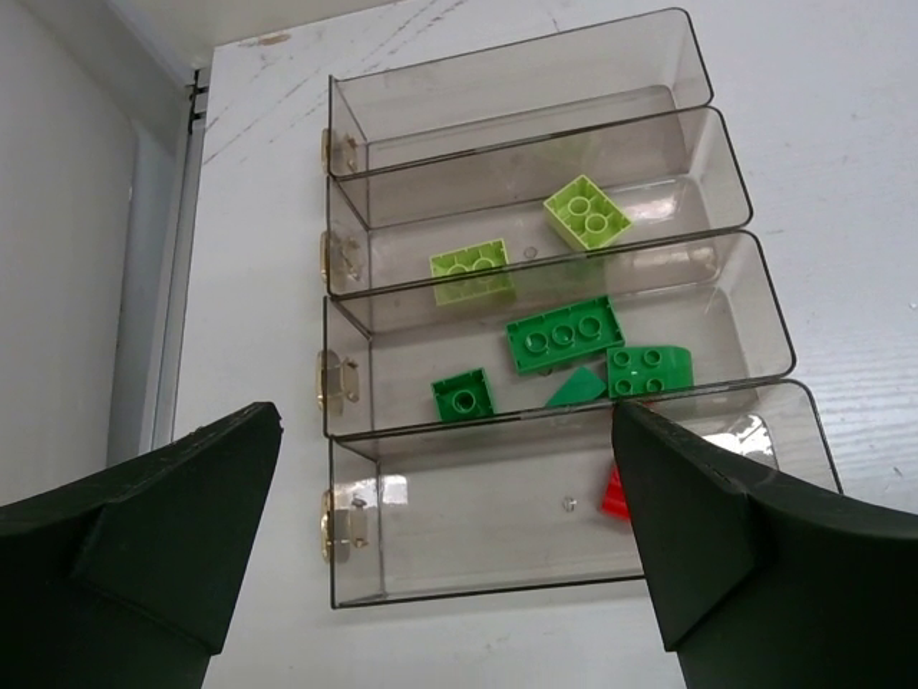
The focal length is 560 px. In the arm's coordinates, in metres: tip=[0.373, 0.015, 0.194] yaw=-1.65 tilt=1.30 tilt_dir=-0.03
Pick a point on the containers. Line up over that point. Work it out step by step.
Containers: pixel (746, 273)
Spot straight below the gripper: (515, 507)
Offset right in the picture ≈ 0.133 m
Offset up in the picture ≈ 0.113 m
Picture right, in the arm's axes = (cos(yaw), sin(yaw)) = (cos(-1.65), sin(-1.65)) = (-0.079, -0.997)
Picture up, in the arm's axes = (-sin(yaw), cos(yaw)) = (0.997, -0.079)
Move = offset right × picture right + offset up × picture up = 0.133 × (-0.079, -0.997) + 0.113 × (0.997, -0.079) = (0.102, -0.142) m
New position = tip + move = (0.373, 0.015) + (0.102, -0.142) = (0.475, -0.127) m
Distance to move = √(0.102² + (-0.142)²) = 0.175 m
Already lined up (within 0.02 m)? 0.175 ≥ 0.02, so no
